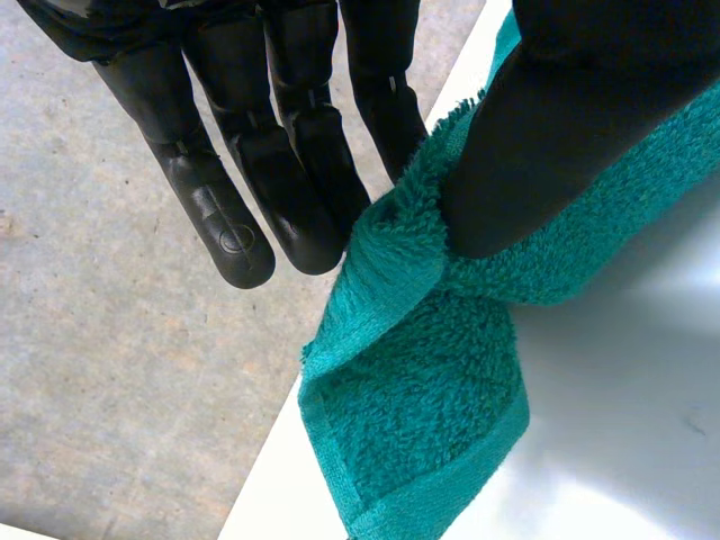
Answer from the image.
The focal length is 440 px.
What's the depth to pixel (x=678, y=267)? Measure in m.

Close to 0.175 meters.

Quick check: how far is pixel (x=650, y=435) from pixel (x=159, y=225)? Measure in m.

~0.570 meters

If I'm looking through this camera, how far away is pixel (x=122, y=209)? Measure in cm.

Maybe 56.1 centimeters.

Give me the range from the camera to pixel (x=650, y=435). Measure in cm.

It's 15.3 centimeters away.

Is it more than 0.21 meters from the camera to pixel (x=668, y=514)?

no

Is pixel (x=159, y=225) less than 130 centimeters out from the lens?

yes

